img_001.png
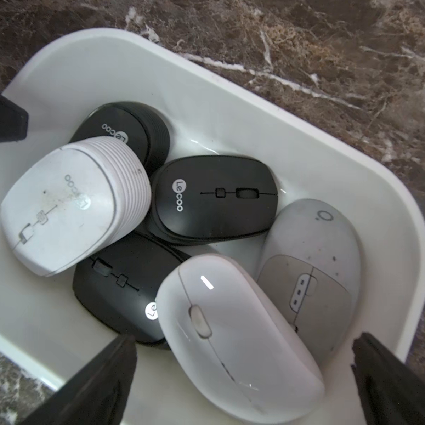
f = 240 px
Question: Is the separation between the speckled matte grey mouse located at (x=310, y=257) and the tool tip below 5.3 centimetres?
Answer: No.

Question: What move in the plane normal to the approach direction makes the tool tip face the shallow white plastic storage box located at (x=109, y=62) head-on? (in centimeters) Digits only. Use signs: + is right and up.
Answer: (-9.0, 10.1)

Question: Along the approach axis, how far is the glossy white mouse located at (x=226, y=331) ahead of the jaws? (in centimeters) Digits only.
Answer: 1.8

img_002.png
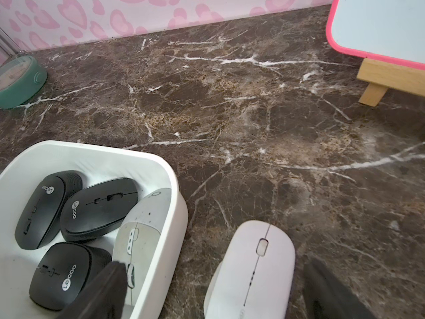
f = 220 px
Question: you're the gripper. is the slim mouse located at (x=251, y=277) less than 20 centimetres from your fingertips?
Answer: Yes.

